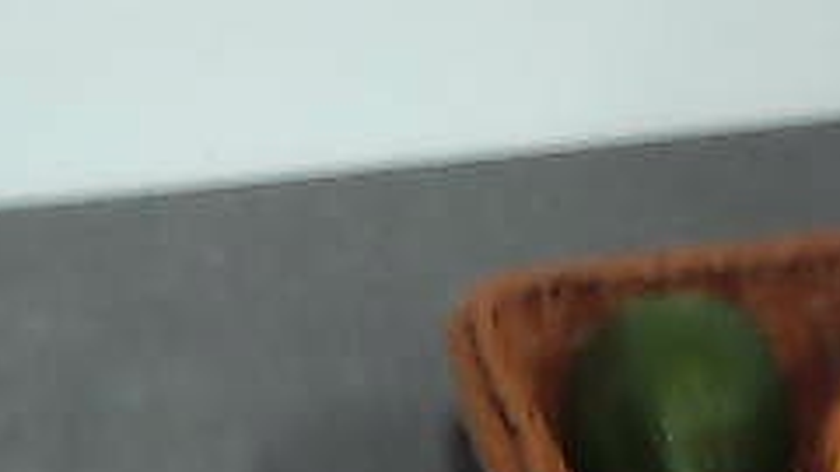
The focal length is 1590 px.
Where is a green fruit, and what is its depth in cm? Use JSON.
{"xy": [680, 428], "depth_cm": 37.8}
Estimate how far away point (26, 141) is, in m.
0.729
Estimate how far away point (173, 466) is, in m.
0.501
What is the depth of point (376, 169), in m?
0.741
